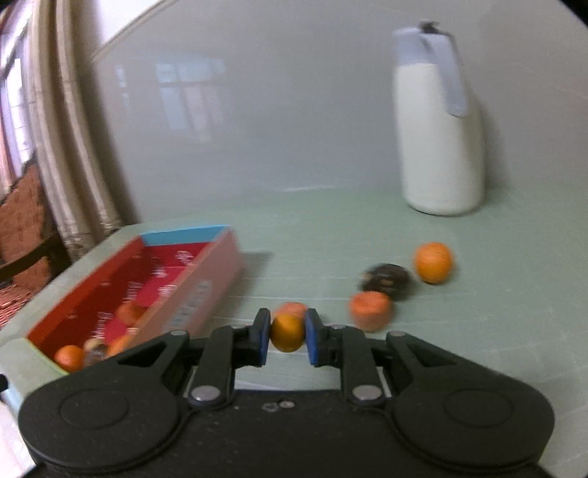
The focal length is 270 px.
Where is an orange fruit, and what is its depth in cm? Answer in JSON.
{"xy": [286, 331], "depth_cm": 11.6}
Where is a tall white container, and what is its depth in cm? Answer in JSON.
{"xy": [437, 113], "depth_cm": 26.4}
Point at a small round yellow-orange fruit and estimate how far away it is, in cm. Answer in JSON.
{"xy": [433, 257], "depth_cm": 21.1}
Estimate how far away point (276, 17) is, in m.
0.358
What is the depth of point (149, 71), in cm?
48.1
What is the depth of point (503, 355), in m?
0.137
